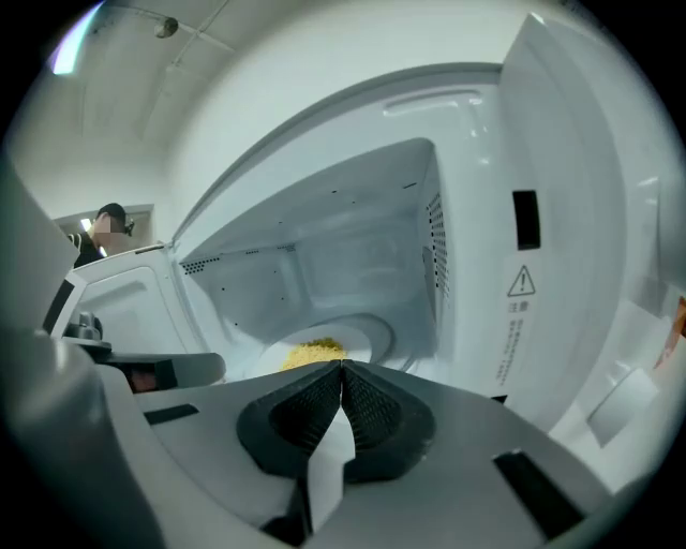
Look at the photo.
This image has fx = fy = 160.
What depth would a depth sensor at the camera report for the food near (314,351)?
The depth of the food near (314,351) is 205 mm.

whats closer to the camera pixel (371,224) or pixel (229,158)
Between pixel (371,224) and pixel (229,158), the one more in the foreground is pixel (229,158).

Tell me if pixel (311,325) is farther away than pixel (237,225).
Yes.

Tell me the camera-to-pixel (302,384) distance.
From the lens, pixel (302,384) is about 69 mm away.

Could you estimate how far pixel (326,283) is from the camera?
The depth of pixel (326,283) is 402 mm.

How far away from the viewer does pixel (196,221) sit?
The distance from the camera to pixel (196,221) is 114 mm.

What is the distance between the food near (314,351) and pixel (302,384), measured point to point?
The distance of the food near (314,351) from pixel (302,384) is about 146 mm.

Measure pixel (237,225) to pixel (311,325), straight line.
The distance of pixel (237,225) from pixel (311,325) is about 254 mm.

